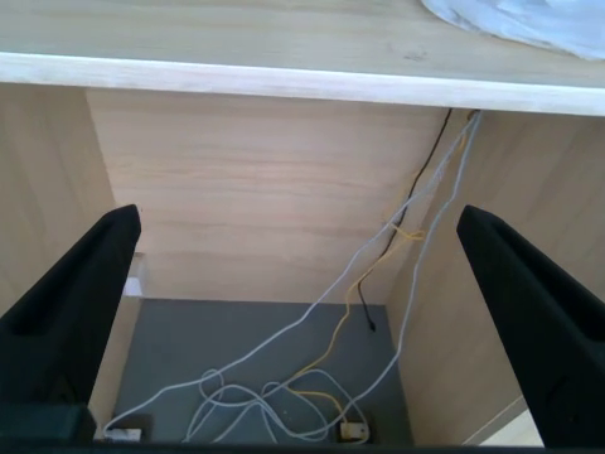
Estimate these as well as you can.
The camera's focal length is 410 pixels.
The spot at pixel 405,83 — depth? (Unit: cm) -> 27.0
In this image, which is closer: the spot at pixel 405,327 or the spot at pixel 20,126? -> spot at pixel 20,126
please estimate depth for the spot at pixel 345,153
(Unit: cm) -> 89.9
For this image, determine the depth of the spot at pixel 122,135. (Unit: cm) -> 82.9
As seen in the photo, which lies farther from the camera: the spot at pixel 23,58 or the spot at pixel 260,407? -> spot at pixel 260,407
